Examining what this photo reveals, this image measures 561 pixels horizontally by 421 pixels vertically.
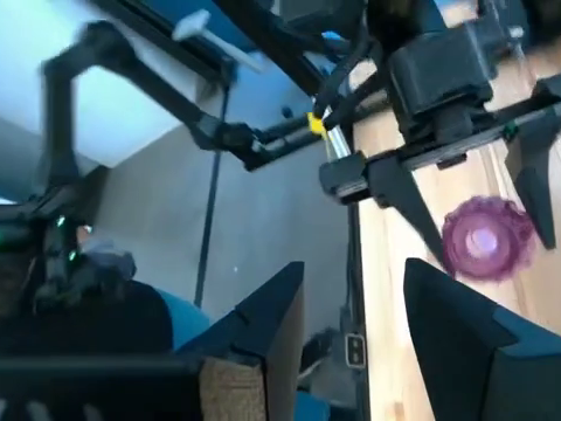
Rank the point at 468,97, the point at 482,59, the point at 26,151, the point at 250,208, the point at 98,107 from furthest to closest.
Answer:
the point at 26,151 > the point at 98,107 > the point at 250,208 > the point at 468,97 > the point at 482,59

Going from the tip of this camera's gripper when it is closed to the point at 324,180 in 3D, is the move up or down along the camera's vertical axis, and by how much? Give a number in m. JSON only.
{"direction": "up", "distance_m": 0.039}

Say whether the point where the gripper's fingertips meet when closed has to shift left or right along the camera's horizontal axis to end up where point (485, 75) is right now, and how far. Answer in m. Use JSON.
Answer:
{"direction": "right", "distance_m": 0.085}

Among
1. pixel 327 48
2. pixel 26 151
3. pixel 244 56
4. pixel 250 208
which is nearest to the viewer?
pixel 327 48

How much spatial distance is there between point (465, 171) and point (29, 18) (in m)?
2.95

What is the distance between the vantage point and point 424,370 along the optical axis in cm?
8.5

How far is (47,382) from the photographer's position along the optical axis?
0.04 meters

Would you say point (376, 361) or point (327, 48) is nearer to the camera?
point (376, 361)

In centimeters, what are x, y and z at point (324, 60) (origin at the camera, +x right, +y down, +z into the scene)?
(7.5, -25.1, 63.2)

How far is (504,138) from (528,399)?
0.751 ft

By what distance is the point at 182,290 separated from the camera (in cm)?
239.8

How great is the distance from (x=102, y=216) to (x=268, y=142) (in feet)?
10.66

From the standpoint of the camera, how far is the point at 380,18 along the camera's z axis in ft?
0.75

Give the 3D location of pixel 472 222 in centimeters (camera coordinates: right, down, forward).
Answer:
(12.5, 0.8, 23.5)

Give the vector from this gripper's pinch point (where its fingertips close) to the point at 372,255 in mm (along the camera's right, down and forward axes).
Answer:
(129, 54, 500)

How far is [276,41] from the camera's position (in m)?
0.58

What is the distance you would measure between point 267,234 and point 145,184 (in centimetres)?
167.9

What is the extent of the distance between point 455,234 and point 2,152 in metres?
4.17

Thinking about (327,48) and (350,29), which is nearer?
(350,29)

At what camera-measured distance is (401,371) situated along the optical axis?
507mm

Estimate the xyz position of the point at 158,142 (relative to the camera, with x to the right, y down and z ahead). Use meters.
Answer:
(-1.071, -0.608, 3.511)

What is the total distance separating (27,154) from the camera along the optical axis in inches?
142.04

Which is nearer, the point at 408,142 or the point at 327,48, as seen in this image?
the point at 408,142

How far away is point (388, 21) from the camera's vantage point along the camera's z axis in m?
0.23

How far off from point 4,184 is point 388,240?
13.842 ft

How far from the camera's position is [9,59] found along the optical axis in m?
2.80

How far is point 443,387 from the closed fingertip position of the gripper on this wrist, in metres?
0.04
